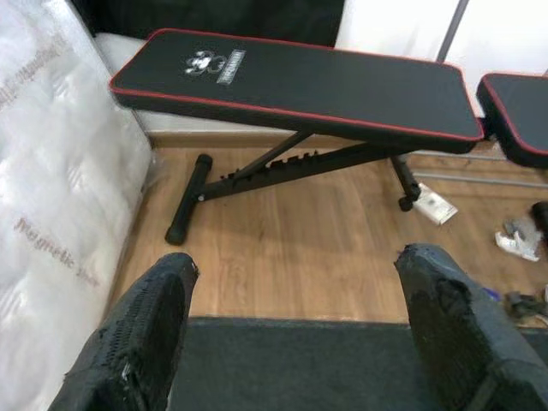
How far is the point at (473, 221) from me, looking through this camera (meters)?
1.050
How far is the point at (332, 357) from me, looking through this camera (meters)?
0.766
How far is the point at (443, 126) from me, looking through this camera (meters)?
0.614
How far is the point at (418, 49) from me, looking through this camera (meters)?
1.014
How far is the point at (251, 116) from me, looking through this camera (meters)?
0.602
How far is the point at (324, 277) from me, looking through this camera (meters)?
0.887
